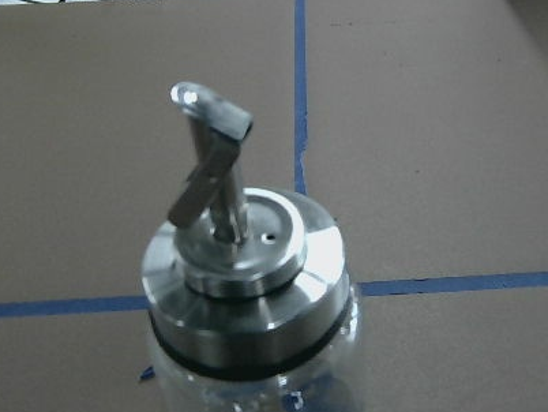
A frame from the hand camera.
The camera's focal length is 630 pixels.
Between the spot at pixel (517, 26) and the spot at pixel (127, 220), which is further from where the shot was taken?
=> the spot at pixel (517, 26)
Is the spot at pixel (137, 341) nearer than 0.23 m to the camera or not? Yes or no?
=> No
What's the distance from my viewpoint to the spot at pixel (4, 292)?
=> The spot at pixel (4, 292) sits about 0.381 m away.
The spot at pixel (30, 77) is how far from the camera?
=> Its depth is about 0.562 m.
